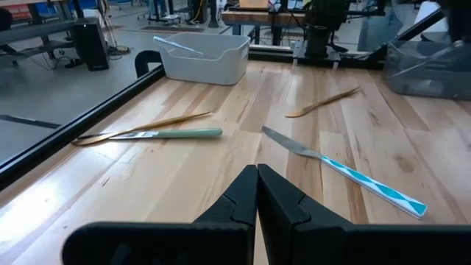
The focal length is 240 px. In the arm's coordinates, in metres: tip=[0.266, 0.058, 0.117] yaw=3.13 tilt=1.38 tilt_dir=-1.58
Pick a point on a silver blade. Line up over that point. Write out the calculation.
Silver blade: pixel (292, 145)
Going straight down, the gripper lands: below the image
Error right in the image ~ 0.071 m
Error up in the image ~ 0.210 m
Image right, in the arm's axes = (cos(yaw), sin(yaw)) = (cos(3.13), sin(3.13)) = (-1.000, 0.012)
Image up, in the arm's axes = (-sin(yaw), cos(yaw)) = (-0.012, -1.000)
Move = error right * image right + error up * image up = 0.071 * (-1.000, 0.012) + 0.210 * (-0.012, -1.000) = (-0.074, -0.209) m
New position = tip + move = (0.266, 0.058) + (-0.074, -0.209) = (0.192, -0.151) m
Length of the move = sqrt((-0.074)**2 + (-0.209)**2) = 0.222 m
Lined up already (within 0.02 m)? 0.222 >= 0.02, so no
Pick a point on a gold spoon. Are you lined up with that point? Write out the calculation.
Gold spoon: pixel (324, 101)
Going straight down, the gripper lands: below the image
Error right in the image ~ 0.159 m
Error up in the image ~ 0.349 m
Image right, in the arm's axes = (cos(yaw), sin(yaw)) = (cos(3.13), sin(3.13)) = (-1.000, 0.012)
Image up, in the arm's axes = (-sin(yaw), cos(yaw)) = (-0.012, -1.000)
Move = error right * image right + error up * image up = 0.159 * (-1.000, 0.012) + 0.349 * (-0.012, -1.000) = (-0.163, -0.347) m
New position = tip + move = (0.266, 0.058) + (-0.163, -0.347) = (0.103, -0.289) m
Length of the move = sqrt((-0.163)**2 + (-0.347)**2) = 0.383 m
Lined up (within 0.02 m)? 0.383 >= 0.02, so no
